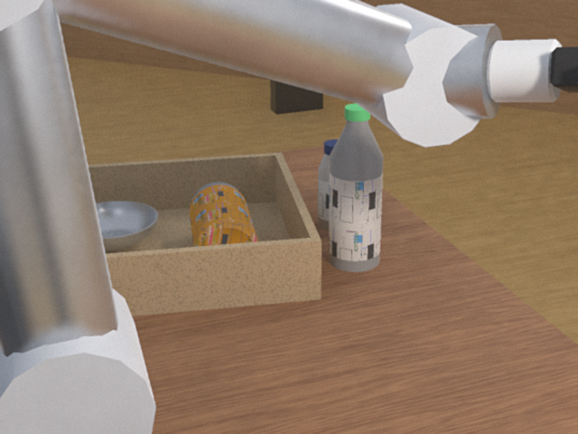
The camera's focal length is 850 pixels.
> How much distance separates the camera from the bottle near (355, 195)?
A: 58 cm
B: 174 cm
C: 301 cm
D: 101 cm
D
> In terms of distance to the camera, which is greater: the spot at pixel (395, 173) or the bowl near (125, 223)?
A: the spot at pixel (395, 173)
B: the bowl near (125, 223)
A
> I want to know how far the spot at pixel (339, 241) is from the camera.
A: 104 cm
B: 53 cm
A
